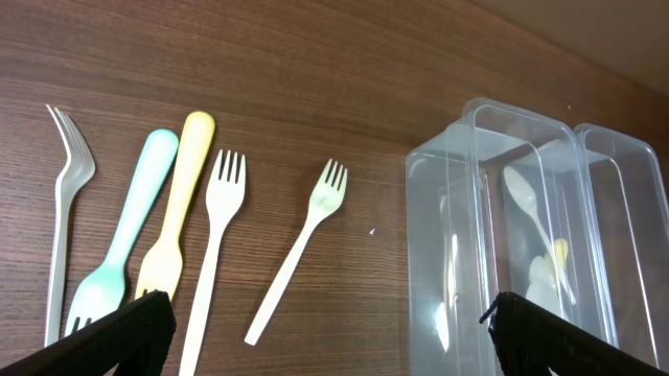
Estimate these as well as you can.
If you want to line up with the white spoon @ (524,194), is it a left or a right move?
Looks like right.
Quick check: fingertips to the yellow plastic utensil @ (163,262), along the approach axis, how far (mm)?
About 115mm.
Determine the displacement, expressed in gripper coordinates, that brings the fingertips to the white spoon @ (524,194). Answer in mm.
Go 205mm right, 94mm down and 255mm forward.
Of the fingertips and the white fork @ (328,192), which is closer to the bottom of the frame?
The fingertips are nearer the bottom of the frame than the white fork @ (328,192).
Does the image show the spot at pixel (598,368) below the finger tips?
Yes.
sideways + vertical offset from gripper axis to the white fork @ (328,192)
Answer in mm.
Move the gripper 5mm left and 57mm down.
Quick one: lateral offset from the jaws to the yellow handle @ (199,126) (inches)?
Around 4.1in left.
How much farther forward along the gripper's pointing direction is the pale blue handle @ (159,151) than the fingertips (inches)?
Around 6.4in to go.
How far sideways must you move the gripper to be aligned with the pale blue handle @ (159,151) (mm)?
It comes to 128mm left.
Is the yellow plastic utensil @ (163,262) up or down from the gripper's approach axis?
Shift down.
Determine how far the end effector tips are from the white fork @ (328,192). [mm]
Around 194mm to the white fork @ (328,192).
